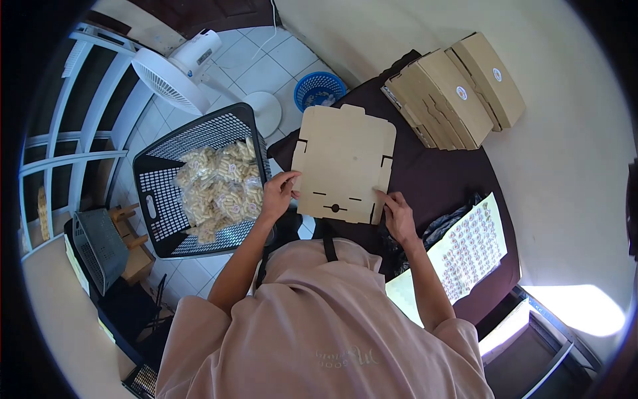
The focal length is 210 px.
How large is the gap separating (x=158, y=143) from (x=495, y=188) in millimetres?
1229

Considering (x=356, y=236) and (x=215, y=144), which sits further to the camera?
(x=215, y=144)

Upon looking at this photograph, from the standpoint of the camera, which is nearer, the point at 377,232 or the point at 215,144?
the point at 377,232

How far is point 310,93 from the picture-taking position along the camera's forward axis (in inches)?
43.83

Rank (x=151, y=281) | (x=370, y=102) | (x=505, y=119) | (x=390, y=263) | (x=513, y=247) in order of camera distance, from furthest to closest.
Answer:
(x=151, y=281), (x=513, y=247), (x=390, y=263), (x=370, y=102), (x=505, y=119)

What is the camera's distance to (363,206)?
0.544 metres

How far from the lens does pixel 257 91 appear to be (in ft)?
3.767

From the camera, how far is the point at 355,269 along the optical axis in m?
0.400

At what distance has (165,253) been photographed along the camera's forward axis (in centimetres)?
60.7

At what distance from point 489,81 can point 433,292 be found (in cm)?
45.7

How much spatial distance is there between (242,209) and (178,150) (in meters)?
0.384

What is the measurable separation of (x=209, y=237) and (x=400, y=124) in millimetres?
740

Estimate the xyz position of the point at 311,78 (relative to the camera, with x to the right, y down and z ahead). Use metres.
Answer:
(-0.102, -0.712, 0.940)

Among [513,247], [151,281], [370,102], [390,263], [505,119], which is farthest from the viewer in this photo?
[151,281]

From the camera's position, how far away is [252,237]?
0.418m

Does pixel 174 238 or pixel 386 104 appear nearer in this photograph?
pixel 386 104

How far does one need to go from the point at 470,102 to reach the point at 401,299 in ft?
1.977

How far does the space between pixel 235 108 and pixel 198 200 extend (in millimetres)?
401

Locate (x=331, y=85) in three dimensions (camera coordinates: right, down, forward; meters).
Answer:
(0.010, -0.707, 1.009)

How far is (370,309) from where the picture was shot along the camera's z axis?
0.834 ft

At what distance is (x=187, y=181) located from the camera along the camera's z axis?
0.701 meters

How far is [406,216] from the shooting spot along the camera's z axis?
18.64 inches

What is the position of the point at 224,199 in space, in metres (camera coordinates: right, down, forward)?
(-0.403, -0.041, 0.707)
